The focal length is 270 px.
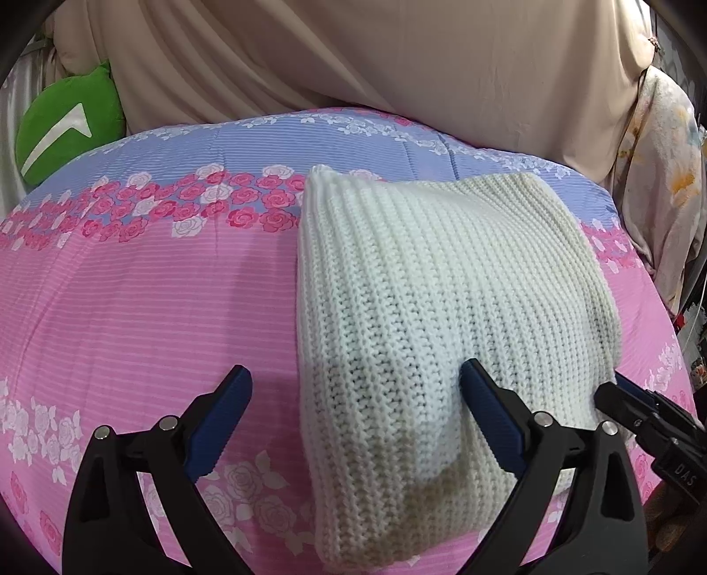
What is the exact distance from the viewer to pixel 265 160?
276 mm

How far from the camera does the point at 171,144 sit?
274mm

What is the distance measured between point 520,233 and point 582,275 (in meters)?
0.061

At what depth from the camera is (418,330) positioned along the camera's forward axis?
12.8 centimetres

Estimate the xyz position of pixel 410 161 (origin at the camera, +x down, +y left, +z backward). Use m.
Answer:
(-0.194, -0.089, -0.372)

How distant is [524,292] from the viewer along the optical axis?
0.484ft

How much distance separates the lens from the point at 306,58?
0.359 m

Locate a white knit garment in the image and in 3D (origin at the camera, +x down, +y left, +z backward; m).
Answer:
(442, 288), at (-0.002, -0.049, -0.143)

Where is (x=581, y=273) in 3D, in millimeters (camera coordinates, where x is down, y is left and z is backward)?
(-13, -170, -150)

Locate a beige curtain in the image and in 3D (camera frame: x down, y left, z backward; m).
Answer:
(353, 66), at (-0.406, -0.004, -0.372)

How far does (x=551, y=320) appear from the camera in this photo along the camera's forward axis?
13.4cm

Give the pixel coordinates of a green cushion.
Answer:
[66,128]

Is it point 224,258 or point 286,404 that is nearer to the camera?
point 286,404

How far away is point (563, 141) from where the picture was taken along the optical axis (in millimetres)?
410

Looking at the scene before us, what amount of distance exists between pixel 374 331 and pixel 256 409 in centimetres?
7.3

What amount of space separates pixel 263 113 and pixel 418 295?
549 millimetres

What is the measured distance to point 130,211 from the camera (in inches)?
8.04

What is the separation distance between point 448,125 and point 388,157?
22.1cm

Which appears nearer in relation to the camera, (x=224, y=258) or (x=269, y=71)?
(x=224, y=258)

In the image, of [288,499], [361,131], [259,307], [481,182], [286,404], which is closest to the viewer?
[288,499]
